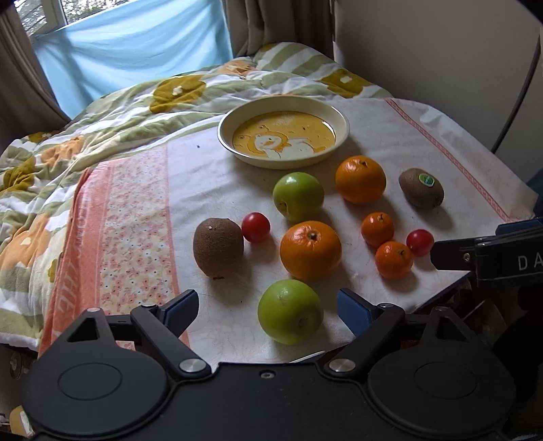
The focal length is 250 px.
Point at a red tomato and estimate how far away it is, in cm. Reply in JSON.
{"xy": [255, 225], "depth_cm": 26.3}
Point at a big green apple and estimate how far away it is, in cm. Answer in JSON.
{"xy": [289, 307], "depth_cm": 19.2}
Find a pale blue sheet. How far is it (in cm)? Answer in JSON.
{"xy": [131, 43], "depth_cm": 100.5}
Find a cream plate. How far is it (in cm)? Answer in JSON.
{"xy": [280, 103], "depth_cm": 41.8}
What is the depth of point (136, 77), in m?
1.176
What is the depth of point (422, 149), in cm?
35.7
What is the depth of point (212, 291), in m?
0.250
